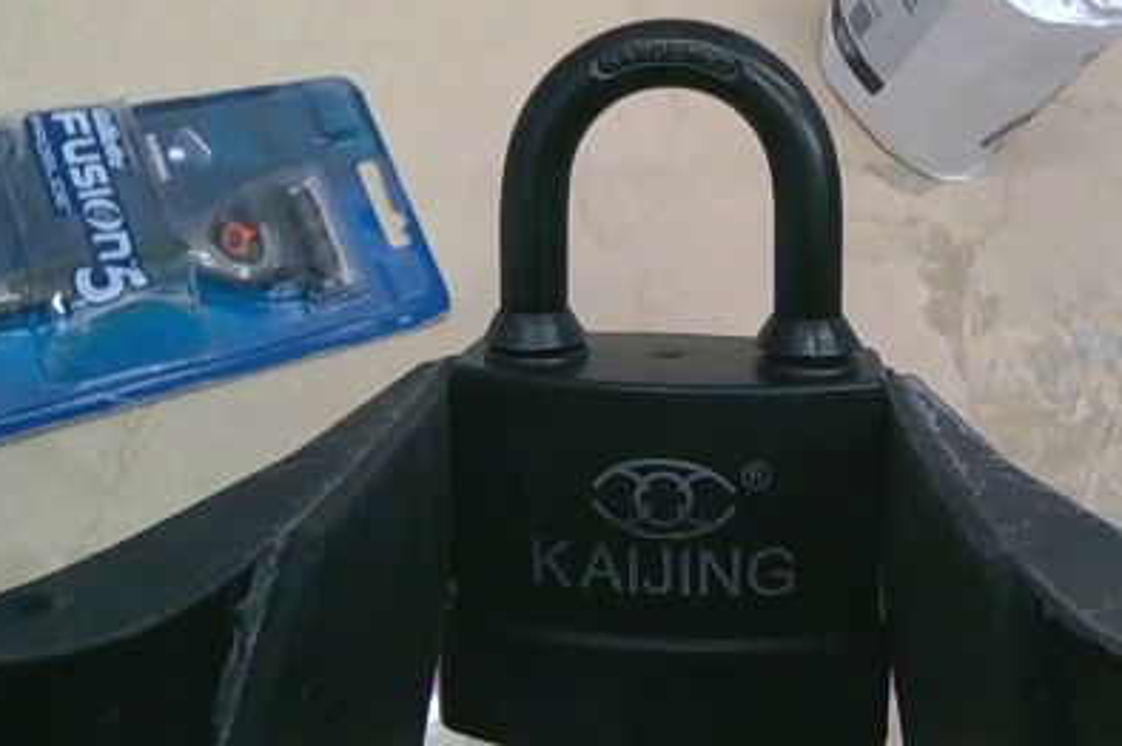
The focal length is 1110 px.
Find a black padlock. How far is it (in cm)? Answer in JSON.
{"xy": [662, 607], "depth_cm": 12.5}
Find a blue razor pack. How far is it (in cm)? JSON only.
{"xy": [72, 269], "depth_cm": 30.8}
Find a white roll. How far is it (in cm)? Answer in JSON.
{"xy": [978, 9], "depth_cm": 45.0}
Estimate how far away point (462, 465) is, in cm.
12.9
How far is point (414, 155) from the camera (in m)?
0.408
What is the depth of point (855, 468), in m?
0.126
